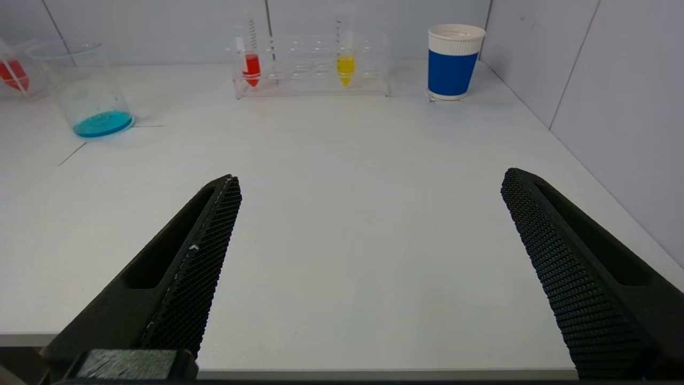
Looking through the camera, pixel <256, 269> is about 26.4cm away.
The 3D distance between pixel <380, 186> and pixel <194, 59> comes to 53.2cm.
The direct distance between pixel <114, 16> and pixel <356, 341> works out to 72.6cm.
The straight-line distance between pixel <361, 239> and pixel <432, 128> is 22.2cm.
Of pixel <194, 59> and pixel <380, 186>, the one nearer the lens is pixel <380, 186>.
Measured from the camera, the farther of pixel <432, 128> and pixel <356, 341> is pixel <432, 128>.
